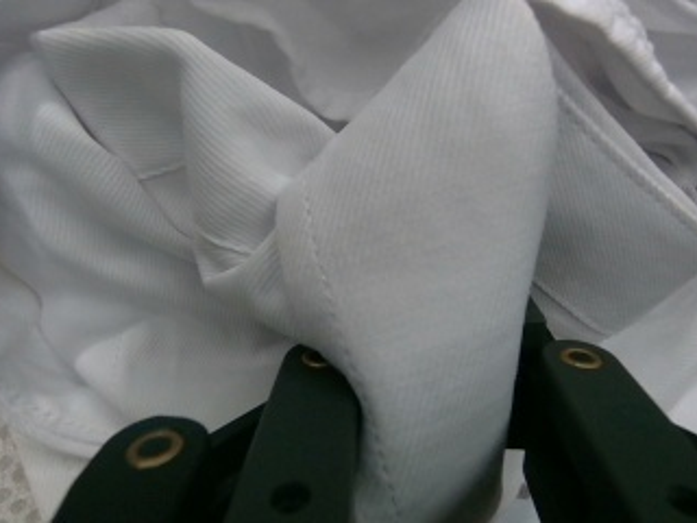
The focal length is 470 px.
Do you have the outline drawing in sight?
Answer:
No.
